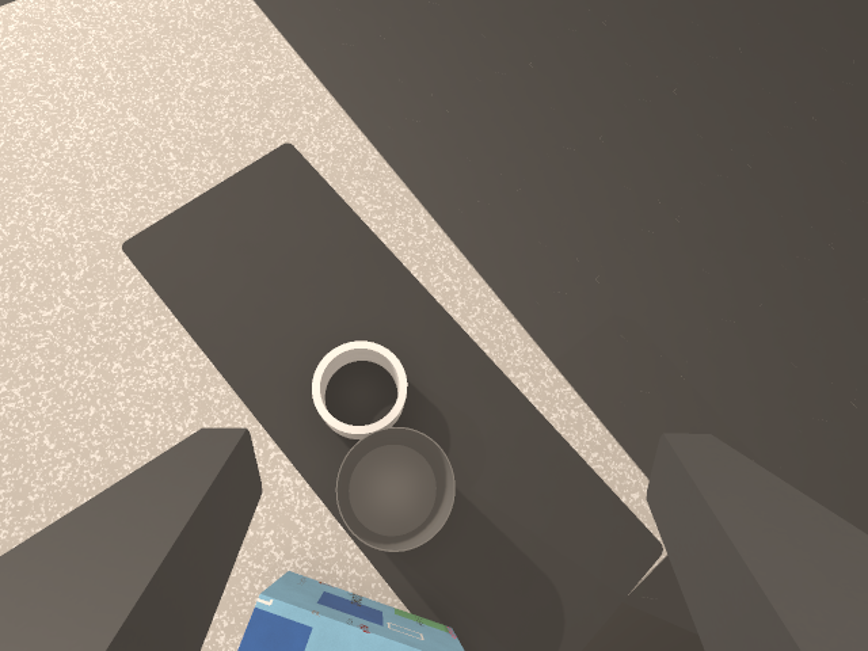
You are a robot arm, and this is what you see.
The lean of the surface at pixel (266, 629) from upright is 90°.
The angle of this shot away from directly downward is 19°.
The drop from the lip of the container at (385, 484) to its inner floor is 4.1 inches.
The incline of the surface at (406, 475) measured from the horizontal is 0°.
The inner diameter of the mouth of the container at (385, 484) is 3.6 inches.
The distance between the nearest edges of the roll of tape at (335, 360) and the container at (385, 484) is 0.4 inches.
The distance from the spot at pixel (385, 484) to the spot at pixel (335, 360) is 5.2 inches.
